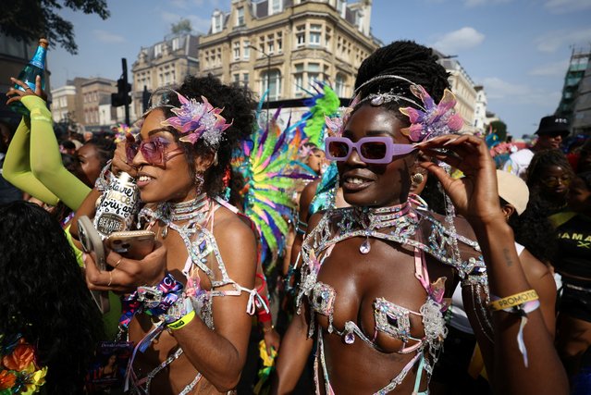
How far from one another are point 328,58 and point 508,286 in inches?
1495

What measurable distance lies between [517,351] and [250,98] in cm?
200

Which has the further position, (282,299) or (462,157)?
(282,299)

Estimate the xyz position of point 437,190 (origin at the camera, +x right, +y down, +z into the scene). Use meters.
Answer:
(1.48, -0.08, 3.19)

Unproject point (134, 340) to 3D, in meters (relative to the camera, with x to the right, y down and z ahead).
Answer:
(-0.88, 0.78, 1.68)

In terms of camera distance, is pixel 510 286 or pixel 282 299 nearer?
pixel 510 286

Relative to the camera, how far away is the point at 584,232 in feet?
9.34

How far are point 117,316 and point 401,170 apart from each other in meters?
1.82

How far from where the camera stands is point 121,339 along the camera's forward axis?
173cm

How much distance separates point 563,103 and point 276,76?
2132 inches

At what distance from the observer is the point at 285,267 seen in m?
4.56

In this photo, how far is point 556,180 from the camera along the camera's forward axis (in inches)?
136

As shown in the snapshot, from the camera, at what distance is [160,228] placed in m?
1.84

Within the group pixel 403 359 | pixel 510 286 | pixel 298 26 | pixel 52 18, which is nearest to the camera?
pixel 510 286

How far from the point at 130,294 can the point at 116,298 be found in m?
0.92

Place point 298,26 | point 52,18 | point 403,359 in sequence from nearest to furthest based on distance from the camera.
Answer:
1. point 403,359
2. point 52,18
3. point 298,26

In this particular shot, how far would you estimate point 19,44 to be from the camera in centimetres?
1197

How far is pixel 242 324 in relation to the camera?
1464 mm

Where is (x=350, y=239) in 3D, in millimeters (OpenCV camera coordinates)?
(289, 216, 1597)

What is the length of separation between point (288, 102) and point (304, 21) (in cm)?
2993

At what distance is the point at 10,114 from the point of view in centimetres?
349

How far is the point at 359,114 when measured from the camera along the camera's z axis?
1494 mm

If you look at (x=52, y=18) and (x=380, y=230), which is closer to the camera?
(x=380, y=230)
